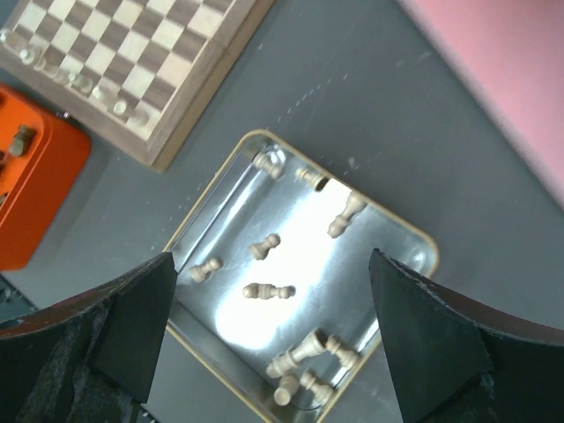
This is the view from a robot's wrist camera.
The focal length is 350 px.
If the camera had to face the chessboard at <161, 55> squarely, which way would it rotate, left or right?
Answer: Left.
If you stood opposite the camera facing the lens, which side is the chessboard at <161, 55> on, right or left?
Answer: Right.
